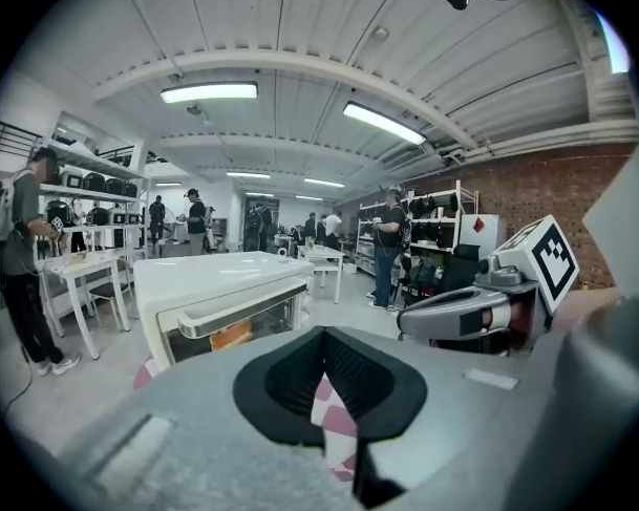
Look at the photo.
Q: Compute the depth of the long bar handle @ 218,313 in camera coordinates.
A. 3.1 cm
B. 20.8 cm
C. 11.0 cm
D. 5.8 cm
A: B
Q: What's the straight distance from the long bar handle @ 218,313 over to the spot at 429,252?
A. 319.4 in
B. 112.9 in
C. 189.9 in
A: B
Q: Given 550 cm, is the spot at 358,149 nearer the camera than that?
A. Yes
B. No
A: A
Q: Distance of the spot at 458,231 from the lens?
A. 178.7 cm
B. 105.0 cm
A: A
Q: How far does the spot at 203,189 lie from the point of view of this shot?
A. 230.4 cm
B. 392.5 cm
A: B
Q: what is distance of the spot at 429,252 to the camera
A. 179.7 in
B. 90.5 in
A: B
